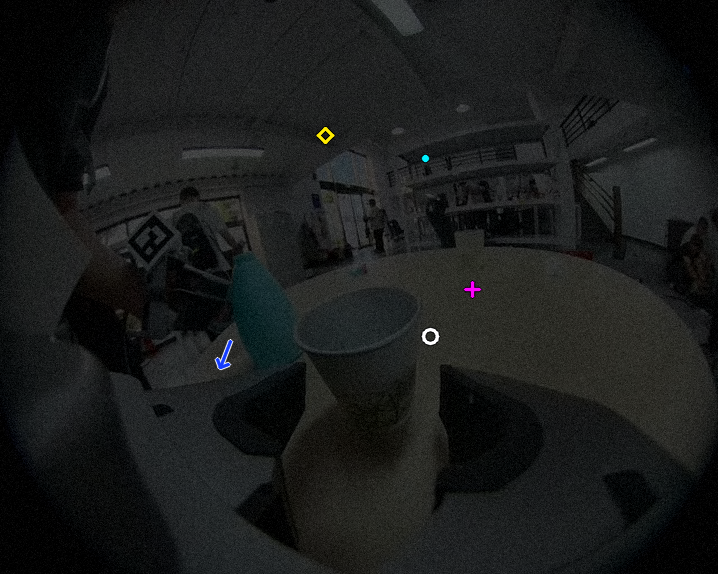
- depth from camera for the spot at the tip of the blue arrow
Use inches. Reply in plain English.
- Roughly 8in from the viewpoint.
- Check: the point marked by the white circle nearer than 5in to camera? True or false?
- False.
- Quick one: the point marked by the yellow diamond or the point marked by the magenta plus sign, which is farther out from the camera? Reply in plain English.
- That's the point marked by the yellow diamond.
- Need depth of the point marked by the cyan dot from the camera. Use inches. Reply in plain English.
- Roughly 80in.
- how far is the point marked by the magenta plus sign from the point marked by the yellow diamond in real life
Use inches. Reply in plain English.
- About 143in.
